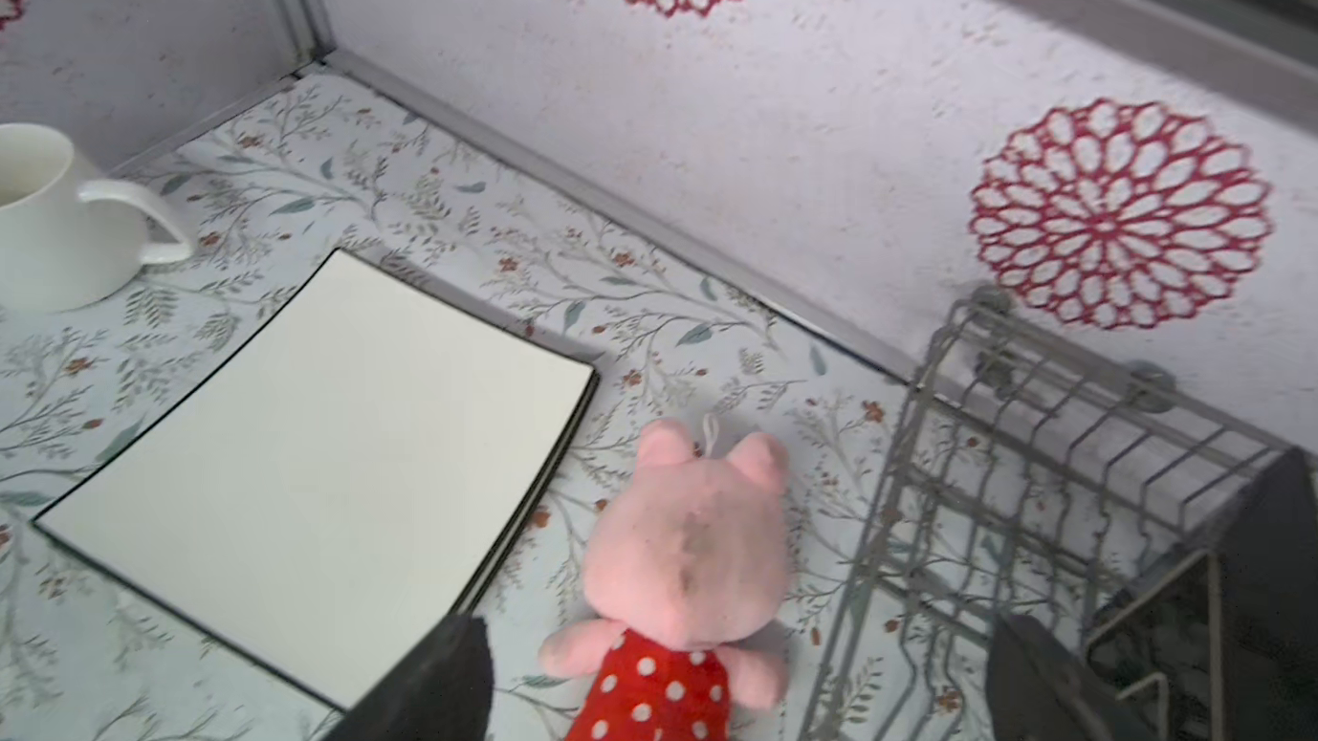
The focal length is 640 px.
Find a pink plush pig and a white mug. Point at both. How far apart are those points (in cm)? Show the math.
Pink plush pig: pixel (687, 574), depth ≈ 32.9 cm
White mug: pixel (31, 223), depth ≈ 39.6 cm
Offset in the image plane ≈ 44.6 cm
Depth offset = 39.6 − 32.9 = 6.7 cm
Distance = √(offset in the image plane² + depth offset²) = √(44.6² + 6.7²) = 45.1 cm
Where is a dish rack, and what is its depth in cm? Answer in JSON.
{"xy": [1057, 466], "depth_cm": 49.4}
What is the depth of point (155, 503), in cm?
35.3
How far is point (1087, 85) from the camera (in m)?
0.38
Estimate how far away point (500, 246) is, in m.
0.54
